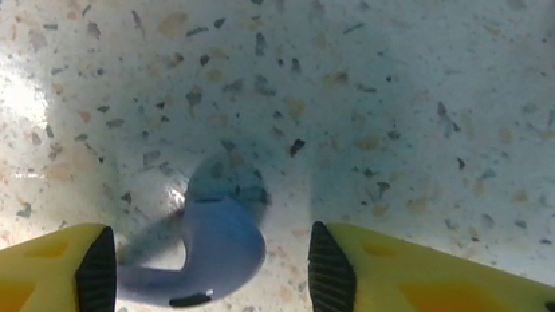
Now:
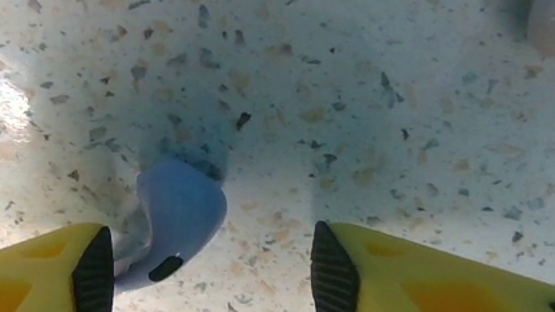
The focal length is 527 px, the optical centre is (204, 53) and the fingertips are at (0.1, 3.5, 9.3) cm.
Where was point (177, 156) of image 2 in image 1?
[230, 182]
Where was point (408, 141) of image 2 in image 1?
[464, 170]
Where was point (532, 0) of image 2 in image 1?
out of view
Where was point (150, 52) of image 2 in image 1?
[206, 79]
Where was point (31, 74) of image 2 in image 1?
[88, 98]
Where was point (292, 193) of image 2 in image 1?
[344, 220]
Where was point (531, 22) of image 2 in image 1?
out of view
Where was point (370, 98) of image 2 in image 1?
[426, 127]
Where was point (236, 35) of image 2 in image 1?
[292, 63]
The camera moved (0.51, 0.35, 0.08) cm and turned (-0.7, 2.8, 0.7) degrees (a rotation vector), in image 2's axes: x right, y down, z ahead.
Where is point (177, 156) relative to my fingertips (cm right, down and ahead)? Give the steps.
Match in image 1: (230, 182)
Lens distortion: small
Corrected for the turn = (230, 182) rotated by (0.7, -2.8, -0.7) degrees = (206, 175)
Shift in x = 206 - 177 = 29 px
Pixels from centre = 206 - 204 = 2 px
Depth = (focal length * move right - pixels from centre * move ahead) / shift = (527 * 0.51 - 2 * 0.08) / 29 = (268.77 - 0.16) / 29 = 268.61 / 29 = 9.3 cm
Right of the camera = (x - centre x) * depth / focal length = (177 - 204) * 9.3 / 527 = -0.5 cm
Down from the camera = (y - centre y) * depth / focal length = (156 - 53) * 9.3 / 527 = 1.8 cm
From the fingertips = (right, down, depth) - fingertips = (-0.5, 1.8, 9.3) - (0.1, 3.5, 9.3) = (-0.6, -1.7, 0.0) cm
Between the fingers? maybe
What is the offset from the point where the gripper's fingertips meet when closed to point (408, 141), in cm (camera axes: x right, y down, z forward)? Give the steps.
Match in image 1: (464, 170)
Lens distortion: small
Corrected for the turn = (464, 170) rotated by (0.7, -2.8, -0.7) degrees = (433, 158)
Shift in x = 433 - 408 = 25 px
Pixels from centre = 433 - 204 = 229 px
Depth = (focal length * move right - pixels from centre * move ahead) / shift = (527 * 0.51 - 229 * 0.08) / 25 = (268.77 - 18.32) / 25 = 250.45 / 25 = 10.0 cm
Right of the camera = (x - centre x) * depth / focal length = (408 - 204) * 10.0 / 527 = 3.9 cm
Down from the camera = (y - centre y) * depth / focal length = (141 - 53) * 10.0 / 527 = 1.7 cm
From the fingertips = (right, down, depth) - fingertips = (3.9, 1.7, 10.0) - (0.1, 3.5, 9.3) = (3.8, -1.8, 0.7) cm
Between the fingers? maybe
